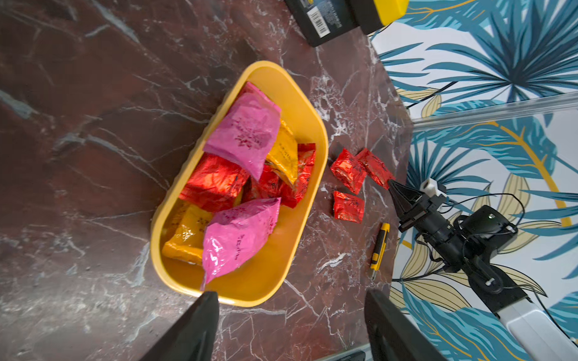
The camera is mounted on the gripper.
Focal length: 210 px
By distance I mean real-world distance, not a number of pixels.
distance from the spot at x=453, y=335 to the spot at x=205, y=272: 77.2 cm
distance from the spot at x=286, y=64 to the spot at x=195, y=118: 18.1 cm
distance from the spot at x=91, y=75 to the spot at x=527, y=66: 89.5 cm
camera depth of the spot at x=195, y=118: 24.6 cm
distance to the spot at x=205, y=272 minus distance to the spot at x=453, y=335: -42.4 cm
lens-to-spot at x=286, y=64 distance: 34.3 cm
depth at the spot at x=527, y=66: 54.1 cm
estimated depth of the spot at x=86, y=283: 18.5 cm
